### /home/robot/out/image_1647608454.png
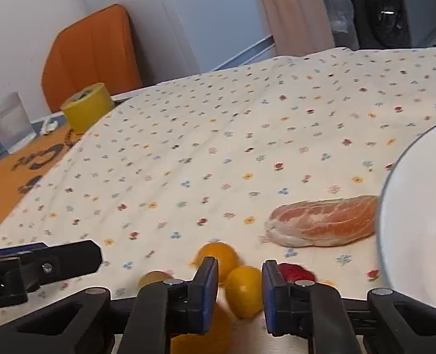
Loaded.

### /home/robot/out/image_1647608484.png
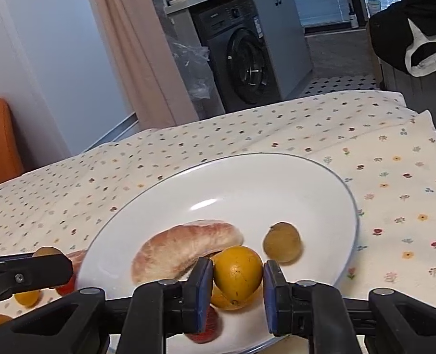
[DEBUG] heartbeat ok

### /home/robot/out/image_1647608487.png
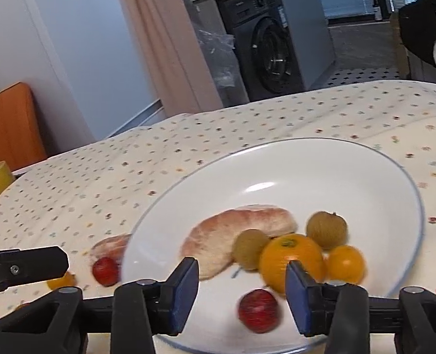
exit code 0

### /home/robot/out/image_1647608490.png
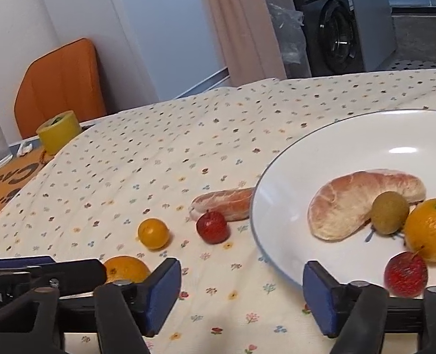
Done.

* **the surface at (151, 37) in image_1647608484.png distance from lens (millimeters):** 1270
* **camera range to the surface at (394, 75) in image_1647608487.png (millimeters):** 2214
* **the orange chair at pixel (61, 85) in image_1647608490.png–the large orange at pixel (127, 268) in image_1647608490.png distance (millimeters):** 1148
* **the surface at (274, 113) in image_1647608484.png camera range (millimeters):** 488
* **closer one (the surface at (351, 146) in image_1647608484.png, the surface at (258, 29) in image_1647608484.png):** surface at (351, 146) in image_1647608484.png
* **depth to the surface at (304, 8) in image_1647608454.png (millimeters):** 1108
